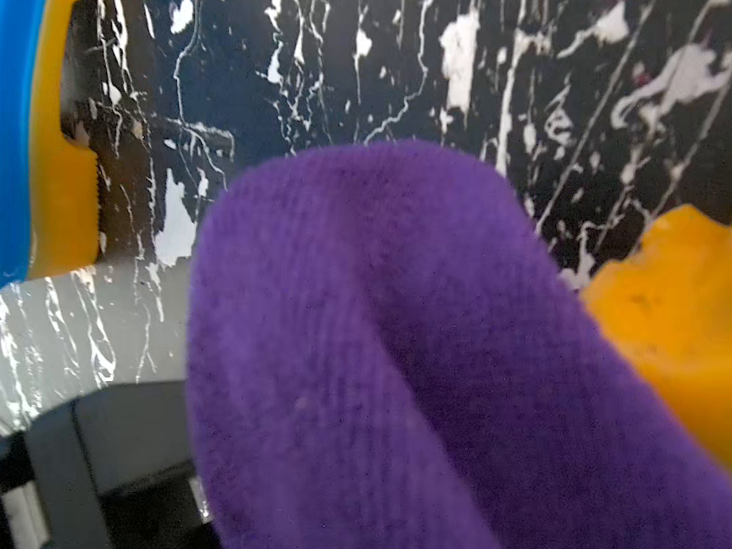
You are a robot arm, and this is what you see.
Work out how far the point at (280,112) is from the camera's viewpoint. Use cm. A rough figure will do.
Approx. 16 cm.
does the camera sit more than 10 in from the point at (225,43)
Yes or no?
No.
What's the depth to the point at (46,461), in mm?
Approx. 89 mm.
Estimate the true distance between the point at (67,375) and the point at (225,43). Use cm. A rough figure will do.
Approx. 24 cm.
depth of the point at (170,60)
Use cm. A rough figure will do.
Approx. 19 cm.
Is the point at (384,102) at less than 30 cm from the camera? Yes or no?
Yes.
